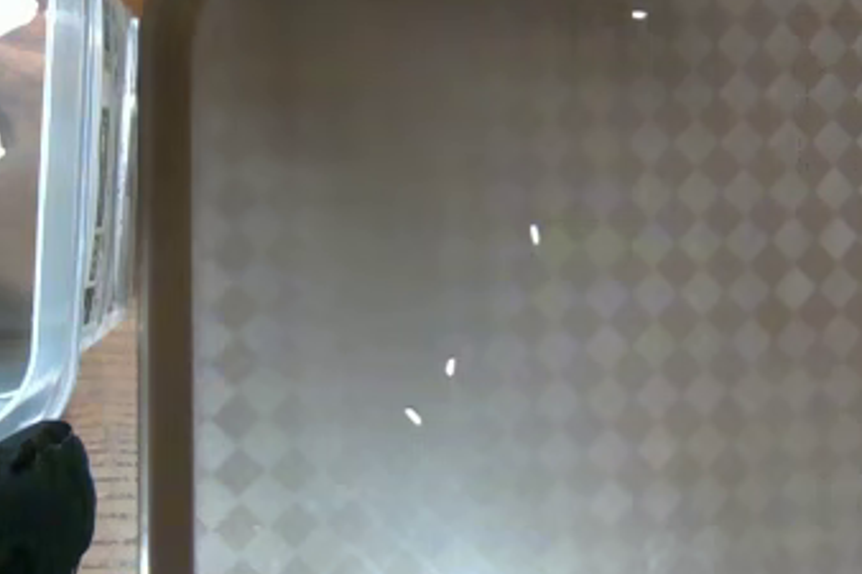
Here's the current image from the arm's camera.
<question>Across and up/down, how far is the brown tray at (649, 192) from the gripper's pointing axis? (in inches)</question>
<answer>right 2.4 inches, then down 2.5 inches</answer>
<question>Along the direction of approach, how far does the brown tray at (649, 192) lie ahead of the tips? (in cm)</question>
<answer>19.0 centimeters</answer>
